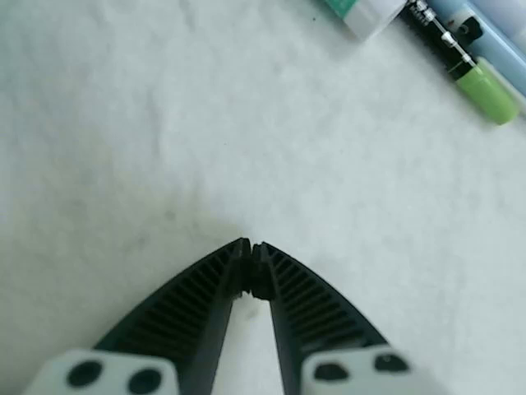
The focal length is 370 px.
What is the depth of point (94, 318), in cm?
12.7
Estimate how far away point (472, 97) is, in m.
0.151
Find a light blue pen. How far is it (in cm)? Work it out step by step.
Location: (463, 18)
Edge pixels: (474, 54), (498, 30)
Size in pixels = sqrt((498 - 474)^2 + (54 - 30)^2) = 34 px
Actual size ≈ 1.4 cm
Depth = focal length * actual size / size in pixels = 370 * 1.4 / 34 = 15.2 cm
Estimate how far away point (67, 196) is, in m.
0.129
